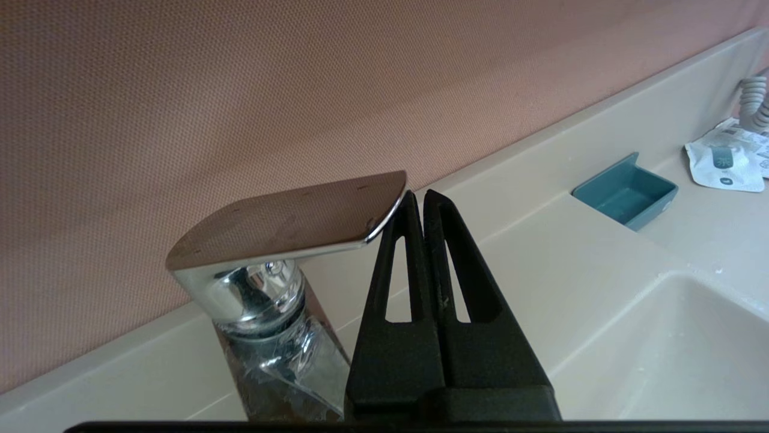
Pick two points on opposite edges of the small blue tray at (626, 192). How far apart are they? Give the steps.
Actual size ≈ 7.0 cm
Edges: (602, 171), (655, 217)
Size in pixels = sqrt((655 - 602)^2 + (217 - 171)^2) = 70 px
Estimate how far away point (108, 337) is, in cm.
24.0
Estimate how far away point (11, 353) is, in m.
0.214
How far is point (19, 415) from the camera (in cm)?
22.0
